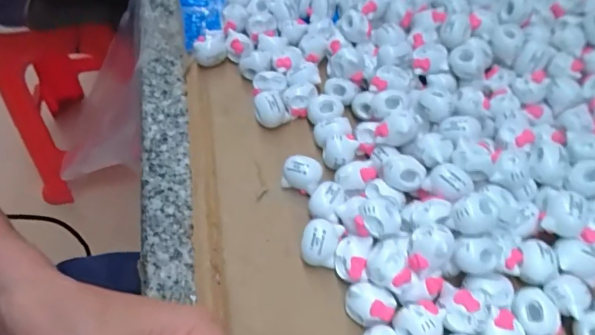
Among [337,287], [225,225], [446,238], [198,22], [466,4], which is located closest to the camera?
[446,238]

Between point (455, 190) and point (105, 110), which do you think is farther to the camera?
point (105, 110)

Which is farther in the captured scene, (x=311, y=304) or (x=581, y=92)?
(x=581, y=92)

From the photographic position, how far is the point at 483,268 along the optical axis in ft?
0.805

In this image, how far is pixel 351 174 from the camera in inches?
11.66

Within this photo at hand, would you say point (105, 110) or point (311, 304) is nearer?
point (311, 304)

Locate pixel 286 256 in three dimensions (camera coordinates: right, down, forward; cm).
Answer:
(-0.6, 5.3, 27.6)

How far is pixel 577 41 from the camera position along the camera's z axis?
333mm

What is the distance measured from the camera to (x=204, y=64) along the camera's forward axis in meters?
0.383

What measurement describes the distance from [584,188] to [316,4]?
0.805 feet

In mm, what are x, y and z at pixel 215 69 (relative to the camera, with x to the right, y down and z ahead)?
(-66, -79, 382)

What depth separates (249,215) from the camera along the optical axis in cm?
29.4

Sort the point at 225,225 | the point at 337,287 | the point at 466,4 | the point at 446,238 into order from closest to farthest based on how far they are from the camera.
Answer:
the point at 446,238 → the point at 337,287 → the point at 225,225 → the point at 466,4

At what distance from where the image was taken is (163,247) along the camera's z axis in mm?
292

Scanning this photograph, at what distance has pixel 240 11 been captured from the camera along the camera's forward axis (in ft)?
1.265

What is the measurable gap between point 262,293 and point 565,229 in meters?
0.171

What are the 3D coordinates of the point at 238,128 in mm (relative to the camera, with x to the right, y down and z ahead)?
(-44, -28, 345)

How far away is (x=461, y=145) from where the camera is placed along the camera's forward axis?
27.6 cm

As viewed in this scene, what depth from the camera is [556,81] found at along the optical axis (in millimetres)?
320

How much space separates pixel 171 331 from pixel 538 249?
0.196m

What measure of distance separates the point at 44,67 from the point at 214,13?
1021mm

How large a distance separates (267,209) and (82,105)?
1234mm

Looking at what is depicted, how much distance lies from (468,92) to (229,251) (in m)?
0.182
